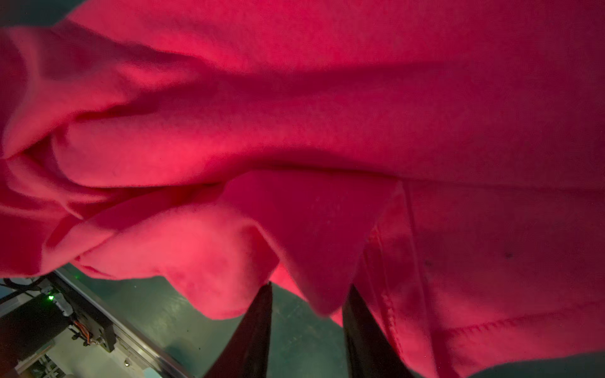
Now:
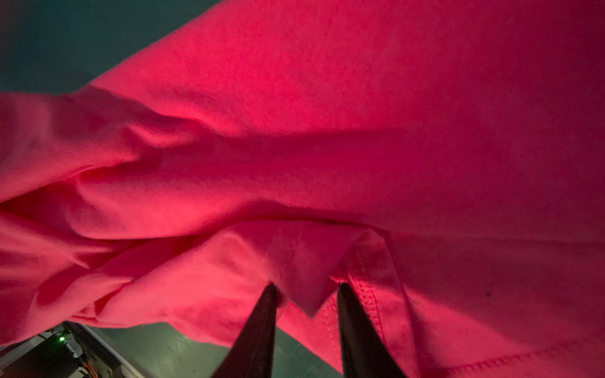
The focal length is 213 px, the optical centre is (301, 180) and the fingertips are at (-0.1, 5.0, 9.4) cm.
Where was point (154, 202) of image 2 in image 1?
[150, 142]
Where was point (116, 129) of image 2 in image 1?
[106, 68]
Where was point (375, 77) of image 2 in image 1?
[416, 1]
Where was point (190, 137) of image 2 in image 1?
[191, 76]
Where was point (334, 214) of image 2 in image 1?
[359, 163]
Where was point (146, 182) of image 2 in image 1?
[141, 120]
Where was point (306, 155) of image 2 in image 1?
[328, 97]
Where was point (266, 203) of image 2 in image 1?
[278, 150]
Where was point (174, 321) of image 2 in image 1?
[170, 277]
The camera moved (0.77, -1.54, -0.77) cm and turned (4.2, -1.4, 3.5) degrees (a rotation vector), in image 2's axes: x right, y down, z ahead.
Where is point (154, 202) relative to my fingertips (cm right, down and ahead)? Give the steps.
Match in image 1: (150, 142)
Lens distortion: small, but non-square pixels can throw off triangulation
Depth ≈ 9.9 cm
Right of the camera = (x - centre x) * depth / focal length = (154 - 301) * 9.9 / 213 = -6.8 cm
Down from the camera = (y - centre y) * depth / focal length = (202 - 180) * 9.9 / 213 = 1.0 cm
Offset = (right, down, depth) - fingertips = (-6.8, 1.0, 9.9) - (-0.1, 5.0, 9.4) = (-6.7, -4.0, 0.5) cm
If I closed now, would that point be between the fingertips? no
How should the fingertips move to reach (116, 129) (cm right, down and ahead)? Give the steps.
Match in image 1: (106, 68)
Lens distortion: small, but non-square pixels can throw off triangulation
Depth ≈ 10.6 cm
Right of the camera ≈ -9.3 cm
Down from the camera ≈ -2.4 cm
Offset = (right, down, depth) - fingertips = (-9.3, -2.4, 10.6) - (-0.1, 5.0, 9.4) = (-9.2, -7.4, 1.2) cm
If I closed now, would that point be between the fingertips? no
